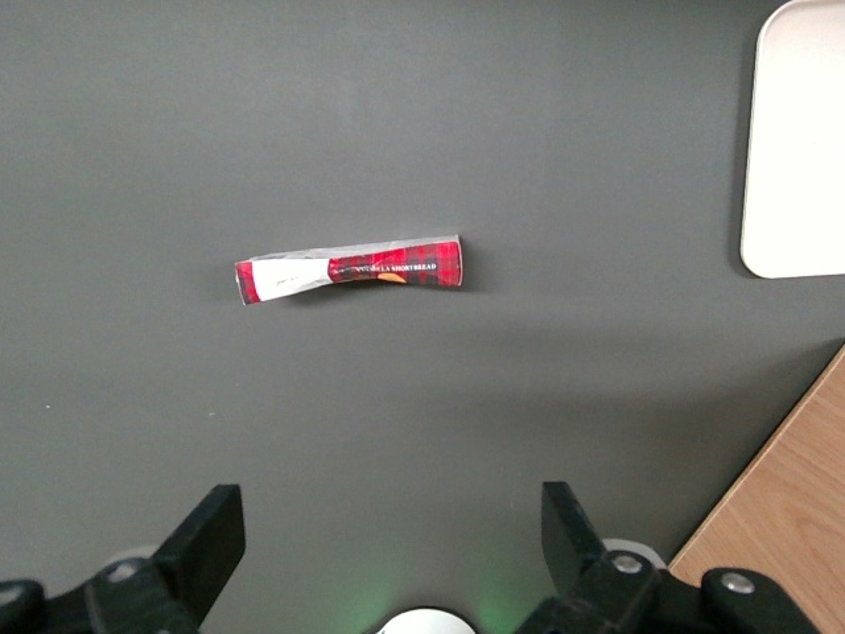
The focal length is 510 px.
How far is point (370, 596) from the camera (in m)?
0.69
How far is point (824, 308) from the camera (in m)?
0.56
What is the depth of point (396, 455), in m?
0.63
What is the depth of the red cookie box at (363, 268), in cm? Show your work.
Actual span ≈ 21.1 cm
Edge pixels: (237, 279), (462, 261)
Span in pixels = √((462 − 237)² + (279 − 261)²) = 226 px
Distance from the camera = focal length × actual span ÷ span in pixels = 510 × 21.1 ÷ 226 = 47.6 cm
